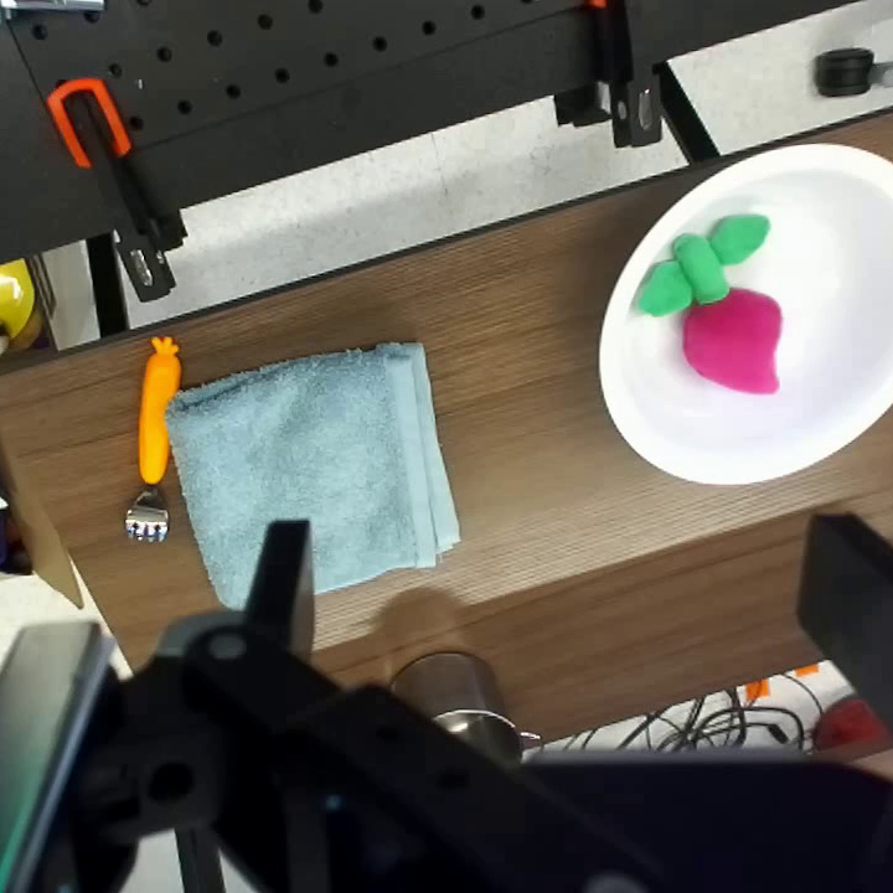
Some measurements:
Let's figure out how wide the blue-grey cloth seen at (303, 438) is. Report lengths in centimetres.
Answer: 16.0 cm
